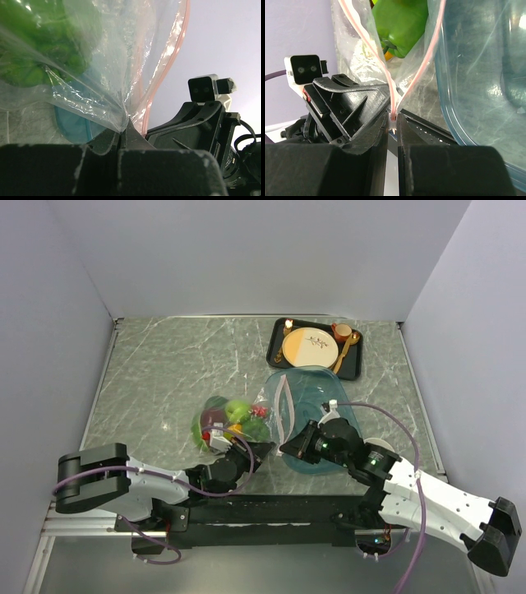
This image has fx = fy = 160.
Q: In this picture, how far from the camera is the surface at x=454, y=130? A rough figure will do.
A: 176 mm
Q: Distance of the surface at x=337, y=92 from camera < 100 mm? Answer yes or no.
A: No
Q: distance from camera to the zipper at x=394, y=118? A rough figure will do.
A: 136 mm
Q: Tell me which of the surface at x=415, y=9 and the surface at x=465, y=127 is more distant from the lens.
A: The surface at x=465, y=127
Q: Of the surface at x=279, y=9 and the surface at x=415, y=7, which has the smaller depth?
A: The surface at x=415, y=7
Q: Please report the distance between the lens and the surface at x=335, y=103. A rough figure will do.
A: 205 mm
